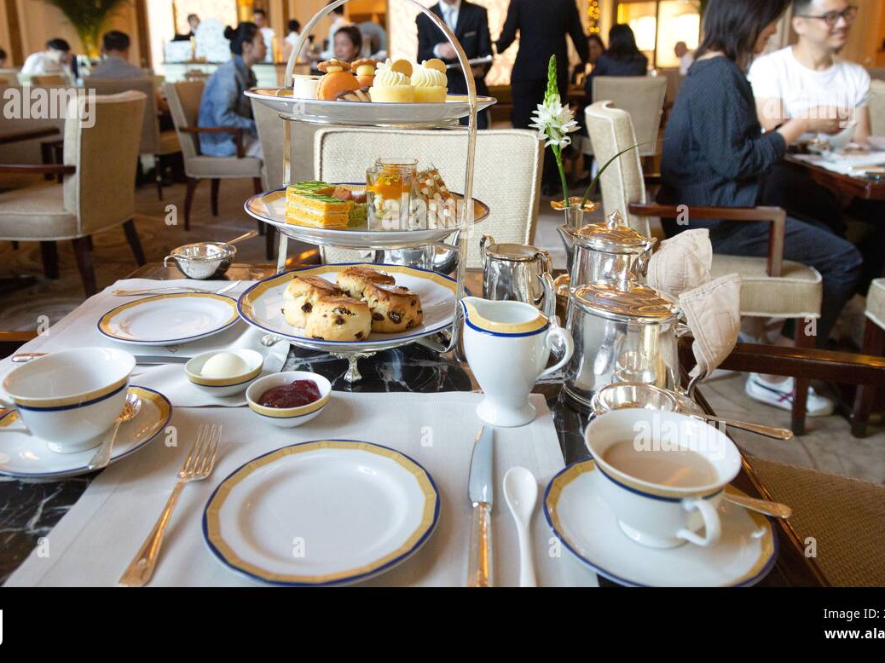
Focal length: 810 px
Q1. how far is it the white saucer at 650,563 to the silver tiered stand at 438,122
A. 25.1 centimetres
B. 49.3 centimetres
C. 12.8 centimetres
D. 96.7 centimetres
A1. B

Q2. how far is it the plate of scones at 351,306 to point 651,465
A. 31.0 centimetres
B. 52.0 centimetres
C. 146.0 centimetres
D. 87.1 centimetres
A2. A

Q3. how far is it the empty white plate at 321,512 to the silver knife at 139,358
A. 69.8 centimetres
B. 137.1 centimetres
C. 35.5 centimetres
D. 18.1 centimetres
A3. C

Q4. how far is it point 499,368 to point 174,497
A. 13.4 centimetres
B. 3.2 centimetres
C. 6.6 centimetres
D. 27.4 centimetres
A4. D

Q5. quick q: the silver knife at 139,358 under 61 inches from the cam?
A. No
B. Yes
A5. B

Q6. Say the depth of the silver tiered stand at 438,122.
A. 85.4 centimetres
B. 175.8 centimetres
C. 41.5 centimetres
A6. A

